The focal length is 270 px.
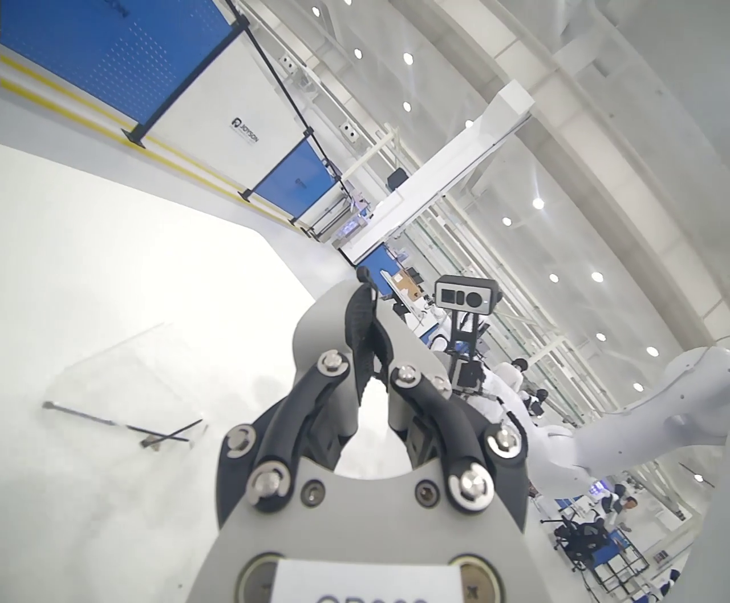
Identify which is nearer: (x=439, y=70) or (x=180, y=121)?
(x=180, y=121)

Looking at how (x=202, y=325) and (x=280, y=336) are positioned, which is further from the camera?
(x=280, y=336)

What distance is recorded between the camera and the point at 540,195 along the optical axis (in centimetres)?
438.6

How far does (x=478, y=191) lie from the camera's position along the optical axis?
5.344 m

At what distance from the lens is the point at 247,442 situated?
0.068 meters

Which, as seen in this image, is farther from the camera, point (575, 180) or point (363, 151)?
point (363, 151)

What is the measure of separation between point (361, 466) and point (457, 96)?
5.216 m

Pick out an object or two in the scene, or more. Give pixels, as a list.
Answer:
- loose zip ties [158,434]
- clear bag [132,365]

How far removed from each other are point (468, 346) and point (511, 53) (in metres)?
4.365

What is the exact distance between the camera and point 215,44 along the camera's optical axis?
5.459ft

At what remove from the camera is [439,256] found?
6.102 meters

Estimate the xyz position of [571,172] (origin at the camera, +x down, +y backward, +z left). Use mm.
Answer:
(-1795, -3662, -2782)

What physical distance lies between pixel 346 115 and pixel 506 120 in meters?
3.020

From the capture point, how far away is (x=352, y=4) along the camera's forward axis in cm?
417.3

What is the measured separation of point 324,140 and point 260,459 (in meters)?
6.091

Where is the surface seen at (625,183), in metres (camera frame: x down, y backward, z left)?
(-1.451, -3.123, -3.107)

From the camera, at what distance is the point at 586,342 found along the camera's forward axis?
17.561 feet

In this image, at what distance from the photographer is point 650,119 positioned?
250.4cm
